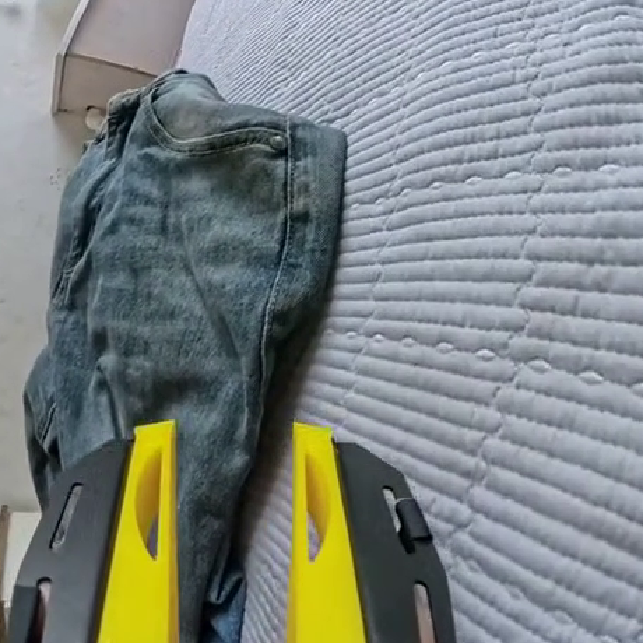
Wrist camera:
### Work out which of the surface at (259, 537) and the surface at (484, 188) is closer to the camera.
The surface at (484, 188)

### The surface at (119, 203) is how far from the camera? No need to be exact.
0.22 m

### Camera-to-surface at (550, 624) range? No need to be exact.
0.07 m

